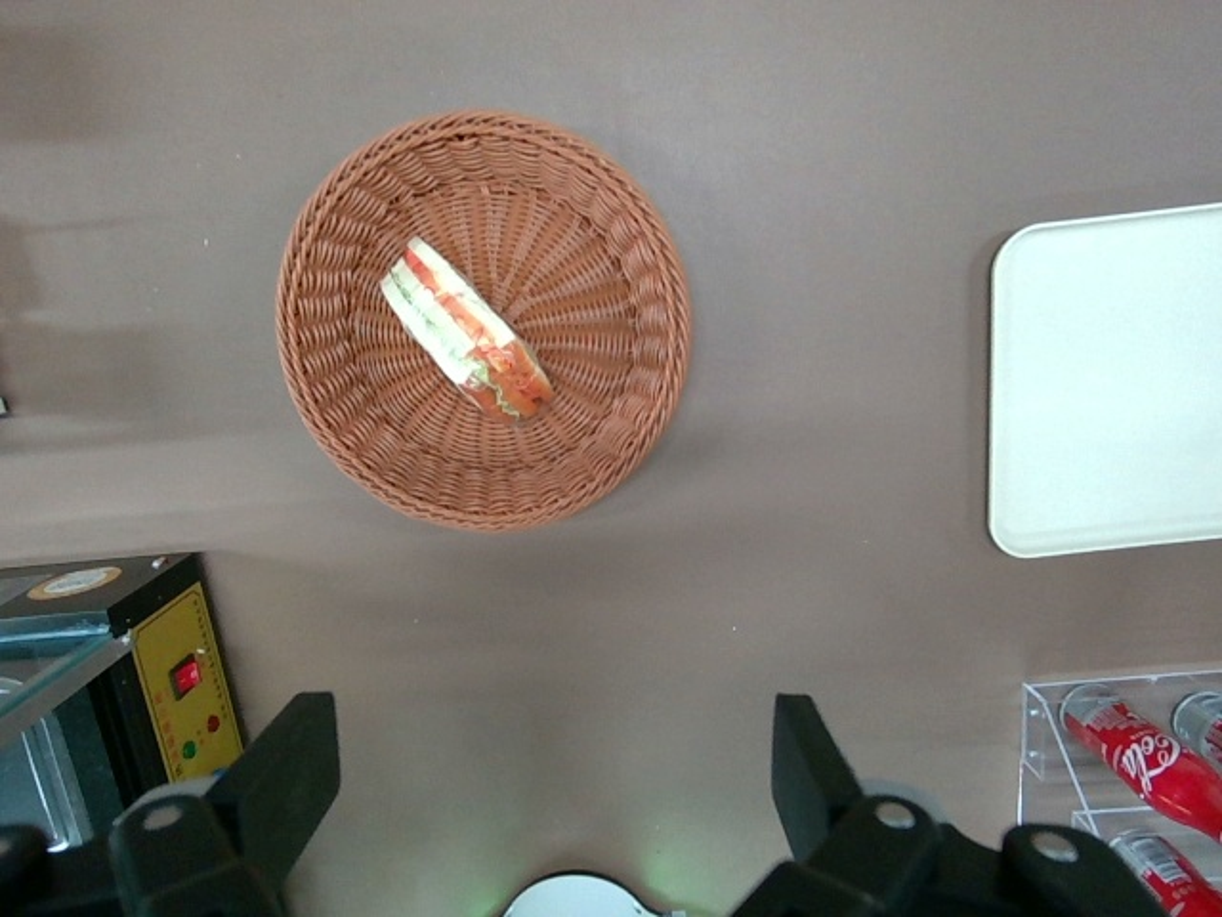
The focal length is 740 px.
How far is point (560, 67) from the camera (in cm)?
52.9
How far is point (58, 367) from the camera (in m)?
0.586
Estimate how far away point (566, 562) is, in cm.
62.2
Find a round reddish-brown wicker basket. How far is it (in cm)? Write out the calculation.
Pixel: (541, 220)
Opposite edges: (390, 135), (577, 509)
Size in pixels = sqrt((577 - 390)**2 + (509 - 135)**2) = 418 px
Real size ~ 28.8 cm
Distance = focal length * real size / size in pixels = 740 * 28.8 / 418 = 51.0 cm
